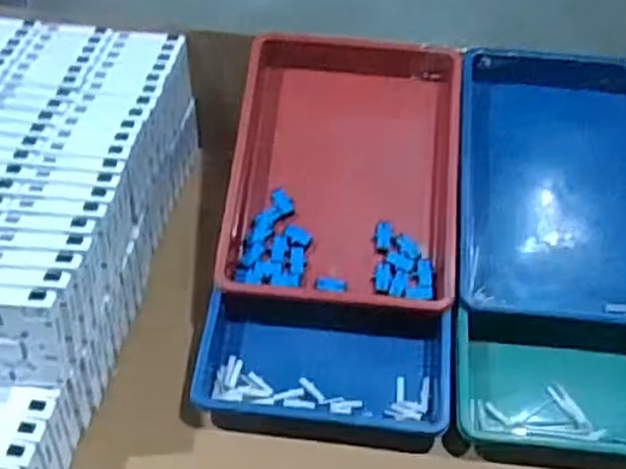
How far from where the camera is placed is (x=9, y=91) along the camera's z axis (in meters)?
0.796

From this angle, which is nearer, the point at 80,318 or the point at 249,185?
the point at 80,318

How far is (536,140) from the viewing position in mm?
843

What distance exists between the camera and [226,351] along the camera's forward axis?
755 mm

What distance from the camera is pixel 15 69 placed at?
82.0cm

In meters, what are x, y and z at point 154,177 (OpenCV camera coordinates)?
(-0.172, -0.062, 0.819)

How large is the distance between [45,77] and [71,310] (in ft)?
1.027

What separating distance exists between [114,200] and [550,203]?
0.460 meters

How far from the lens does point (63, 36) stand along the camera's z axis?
87.8 centimetres

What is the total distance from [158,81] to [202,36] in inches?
5.16

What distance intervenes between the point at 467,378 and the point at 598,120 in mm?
339

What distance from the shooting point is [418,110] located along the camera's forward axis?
0.847 metres

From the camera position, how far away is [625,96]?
2.751ft

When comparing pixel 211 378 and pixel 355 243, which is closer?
pixel 211 378

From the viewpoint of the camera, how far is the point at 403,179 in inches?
33.18

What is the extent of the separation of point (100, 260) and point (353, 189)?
11.81 inches

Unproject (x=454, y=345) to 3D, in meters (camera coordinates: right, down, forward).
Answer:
(0.135, 0.106, 0.720)

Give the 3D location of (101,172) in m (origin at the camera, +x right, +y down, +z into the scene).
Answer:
(-0.198, -0.058, 0.706)

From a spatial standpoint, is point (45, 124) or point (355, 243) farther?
point (355, 243)

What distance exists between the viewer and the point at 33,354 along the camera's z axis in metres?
0.613

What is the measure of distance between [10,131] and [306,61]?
0.326 metres

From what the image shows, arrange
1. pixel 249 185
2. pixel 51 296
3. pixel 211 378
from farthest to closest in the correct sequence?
pixel 249 185
pixel 211 378
pixel 51 296

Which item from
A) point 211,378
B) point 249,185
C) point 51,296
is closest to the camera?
point 51,296
